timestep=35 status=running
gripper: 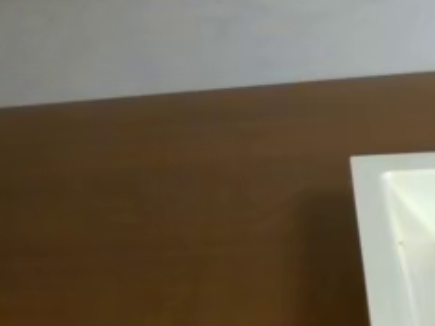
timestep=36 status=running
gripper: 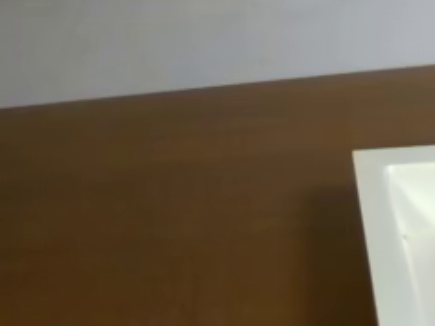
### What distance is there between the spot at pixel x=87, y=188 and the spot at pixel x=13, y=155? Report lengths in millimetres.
116

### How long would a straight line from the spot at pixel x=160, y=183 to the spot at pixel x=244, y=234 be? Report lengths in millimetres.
104

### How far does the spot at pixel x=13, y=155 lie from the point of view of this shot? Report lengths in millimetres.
568

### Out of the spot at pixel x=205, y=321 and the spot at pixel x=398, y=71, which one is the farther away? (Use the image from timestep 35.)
spot at pixel x=398, y=71

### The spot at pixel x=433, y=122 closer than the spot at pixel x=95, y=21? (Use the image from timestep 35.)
yes

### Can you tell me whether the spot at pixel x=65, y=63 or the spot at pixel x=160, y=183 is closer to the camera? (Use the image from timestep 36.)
spot at pixel x=160, y=183

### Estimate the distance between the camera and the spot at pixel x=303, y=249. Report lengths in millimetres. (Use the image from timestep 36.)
383

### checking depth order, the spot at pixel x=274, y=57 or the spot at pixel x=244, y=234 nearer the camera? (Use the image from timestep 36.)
spot at pixel x=244, y=234

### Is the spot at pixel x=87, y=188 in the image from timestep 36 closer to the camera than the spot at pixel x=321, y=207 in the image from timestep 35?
no

